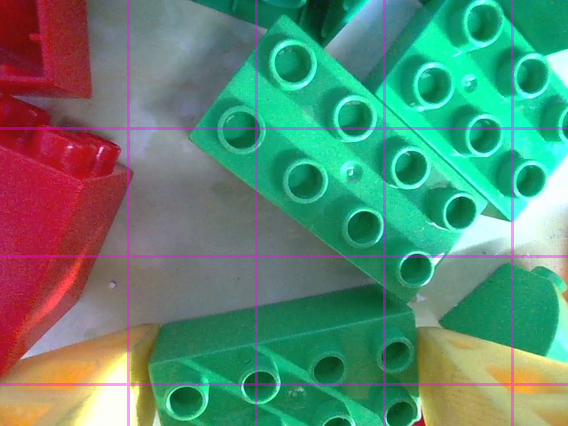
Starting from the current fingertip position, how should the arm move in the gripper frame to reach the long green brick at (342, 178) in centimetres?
right: 1.1 cm; up: 4.3 cm; forward: 0.0 cm
